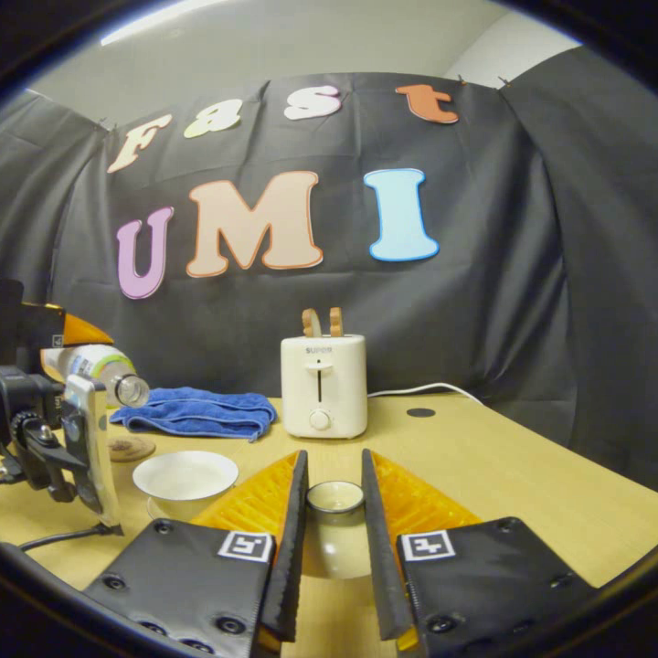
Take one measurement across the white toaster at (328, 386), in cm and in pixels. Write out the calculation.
Physical span ≈ 12.6 cm
Edge pixels: (282, 387), (366, 386)
Apparent span = √((366 - 282)² + (387 - 386)²) = 84 px
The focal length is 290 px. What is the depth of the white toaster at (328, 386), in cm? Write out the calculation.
Distance = focal length × physical span / apparent span = 290 × 12.6 / 84 = 43.5 cm
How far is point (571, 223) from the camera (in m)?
0.510
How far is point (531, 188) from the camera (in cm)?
58.3
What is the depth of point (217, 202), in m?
0.723
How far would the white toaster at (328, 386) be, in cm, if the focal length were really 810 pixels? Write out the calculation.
Distance = focal length × physical span / apparent span = 810 × 12.6 / 84 = 121.5 cm
